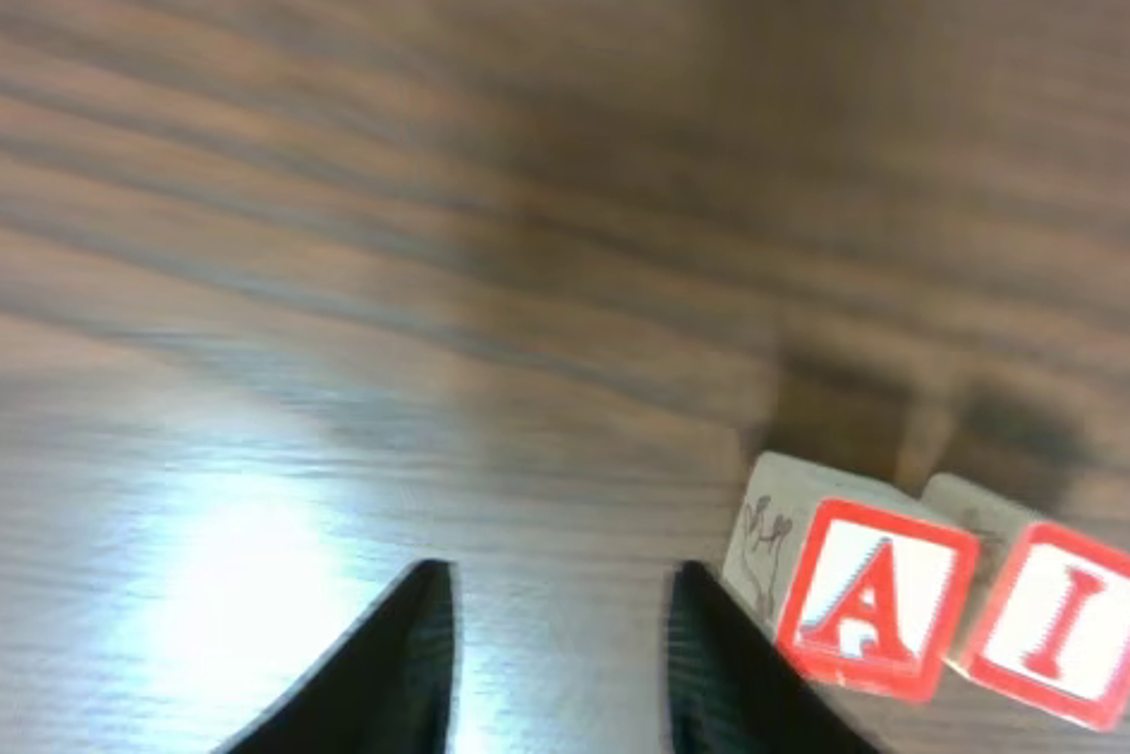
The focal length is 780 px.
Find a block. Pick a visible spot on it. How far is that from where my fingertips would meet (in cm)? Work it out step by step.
Where the fingertips would meet: pixel (546, 598), depth ≈ 9.5 cm
Block: pixel (1071, 602), depth ≈ 13.1 cm
Ahead = object depth − fingertip depth = 13.1 − 9.5 = 3.6 cm
Right of the fingertips ≈ 8.9 cm
Down from the fingertips ≈ 1.4 cm
Total distance = √(ahead² + right² + down²) = √(3.6² + 8.9² + 1.4²) = 9.7 cm
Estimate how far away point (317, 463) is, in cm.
14.9
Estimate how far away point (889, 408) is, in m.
0.158
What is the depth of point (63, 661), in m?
0.148
